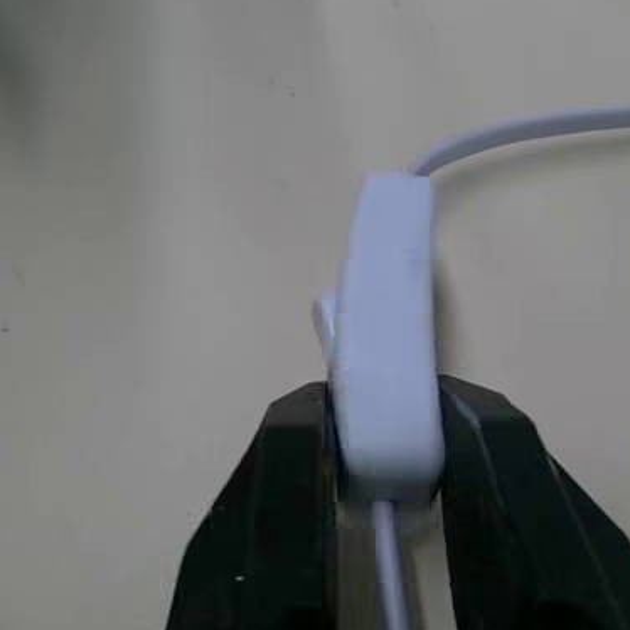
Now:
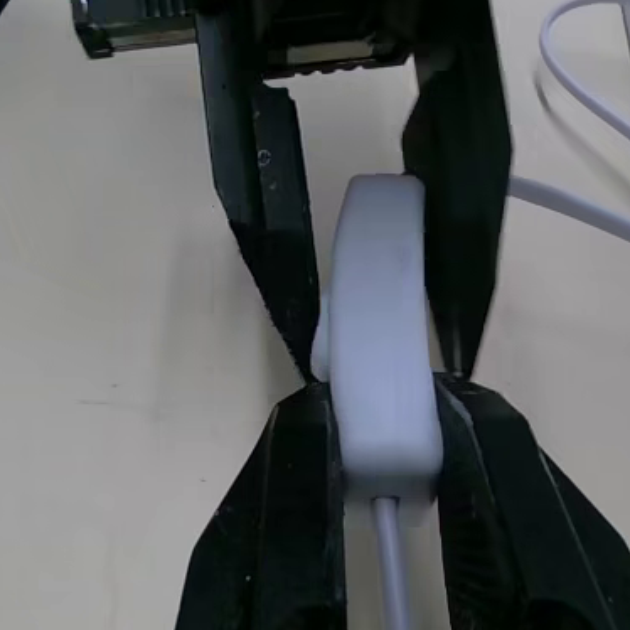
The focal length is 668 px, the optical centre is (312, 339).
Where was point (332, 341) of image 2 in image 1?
moved
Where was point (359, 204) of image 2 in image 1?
moved
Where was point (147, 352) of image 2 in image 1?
out of view
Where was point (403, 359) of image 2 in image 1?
moved
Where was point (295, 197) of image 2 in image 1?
moved
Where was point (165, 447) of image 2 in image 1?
out of view
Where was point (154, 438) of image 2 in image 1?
out of view
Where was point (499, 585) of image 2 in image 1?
on the gripper
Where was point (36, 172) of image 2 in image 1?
out of view
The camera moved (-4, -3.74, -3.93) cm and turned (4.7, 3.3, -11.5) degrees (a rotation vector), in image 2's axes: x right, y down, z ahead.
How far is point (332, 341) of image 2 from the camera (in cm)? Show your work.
Match in image 1: it moved, so can't triangulate
Depth by eye ≈ 9.3 cm
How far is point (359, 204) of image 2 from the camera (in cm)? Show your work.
Match in image 1: it moved, so can't triangulate
Depth by eye ≈ 10.7 cm
